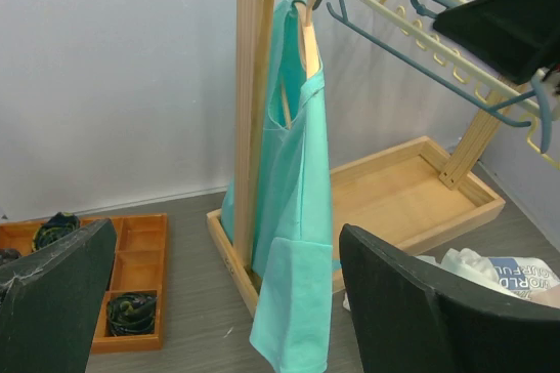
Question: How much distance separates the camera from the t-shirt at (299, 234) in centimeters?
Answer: 33.9 cm

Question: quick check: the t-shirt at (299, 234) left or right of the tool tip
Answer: Right

